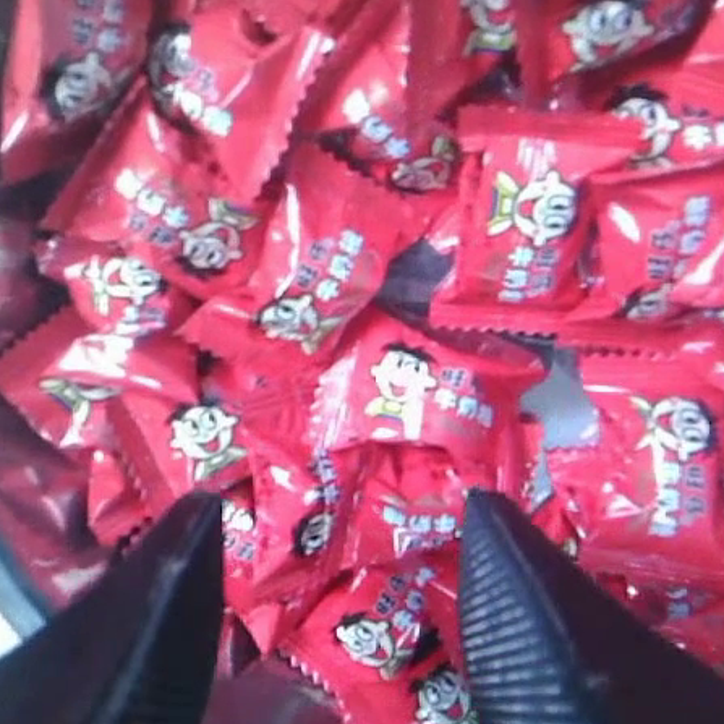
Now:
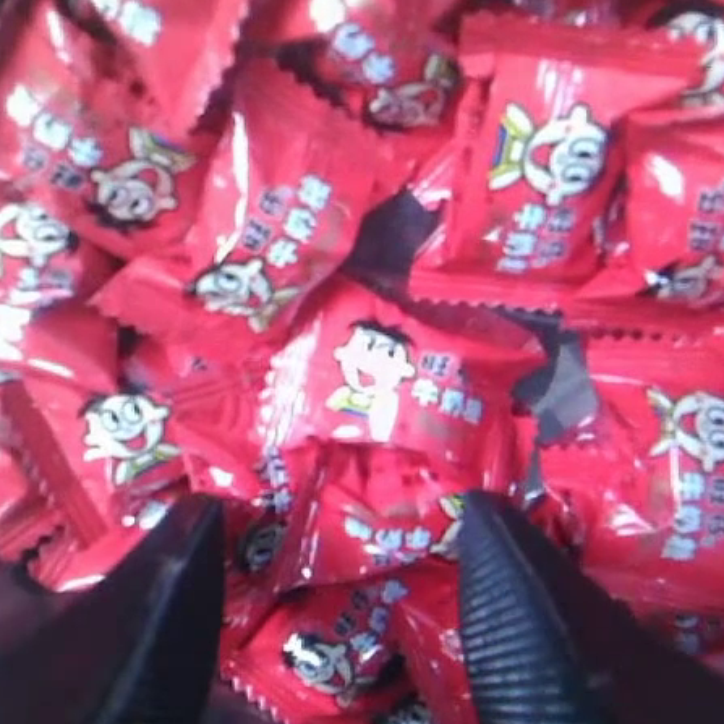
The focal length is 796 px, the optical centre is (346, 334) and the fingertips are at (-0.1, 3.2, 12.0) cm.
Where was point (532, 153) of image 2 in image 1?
[518, 207]
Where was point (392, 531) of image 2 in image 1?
[423, 517]
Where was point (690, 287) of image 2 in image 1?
[654, 309]
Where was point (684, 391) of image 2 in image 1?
[661, 396]
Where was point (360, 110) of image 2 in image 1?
[384, 179]
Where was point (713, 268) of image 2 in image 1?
[670, 292]
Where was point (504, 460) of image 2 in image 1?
[515, 459]
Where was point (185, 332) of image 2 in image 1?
[250, 355]
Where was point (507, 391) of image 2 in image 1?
[516, 401]
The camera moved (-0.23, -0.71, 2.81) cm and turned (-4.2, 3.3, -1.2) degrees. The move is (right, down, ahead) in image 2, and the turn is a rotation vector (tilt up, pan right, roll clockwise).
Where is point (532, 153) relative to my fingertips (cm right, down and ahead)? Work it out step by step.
Match in image 1: (518, 207)
Lens distortion: small
Corrected for the turn = (518, 207) rotated by (4.2, -3.3, 1.2) degrees = (476, 151)
Disparity in x = 476 - 532 = -56 px
Pixels from centre = 476 - 346 = 130 px
Depth = (focal length * move right - pixels from centre * move ahead) / disparity = (796 * (-0.23) - 130 * 2.81) / (-56) = (-183.08 - 365.3) / (-56) = -548.38 / (-56) = 9.8 cm
Right of the camera = (x - centre x) * depth / focal length = (532 - 346) * 9.8 / 796 = 2.3 cm
Down from the camera = (y - centre y) * depth / focal length = (153 - 334) * 9.8 / 796 = -2.2 cm
From the fingertips = (right, down, depth) - fingertips = (2.3, -2.2, 9.8) - (-0.1, 3.2, 12.0) = (2.4, -5.4, -2.2) cm
Between the fingers? no
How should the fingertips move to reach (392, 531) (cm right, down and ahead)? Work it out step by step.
Match in image 1: (423, 517)
Lens distortion: small
Corrected for the turn = (423, 517) rotated by (4.2, -3.3, 1.2) degrees = (373, 457)
Disparity in y = 457 - 531 = -74 px
Pixels from centre = 457 - 334 = 123 px
Depth = (focal length * move down - pixels from centre * move ahead) / disparity = (796 * (-0.71) - 123 * 2.81) / (-74) = (-565.16 - 345.63) / (-74) = -910.79 / (-74) = 12.3 cm
Right of the camera = (x - centre x) * depth / focal length = (392 - 346) * 12.3 / 796 = 0.7 cm
Down from the camera = (y - centre y) * depth / focal length = (531 - 334) * 12.3 / 796 = 3.0 cm
From the fingertips = (right, down, depth) - fingertips = (0.7, 3.0, 12.3) - (-0.1, 3.2, 12.0) = (0.8, -0.2, 0.3) cm
Between the fingers? yes
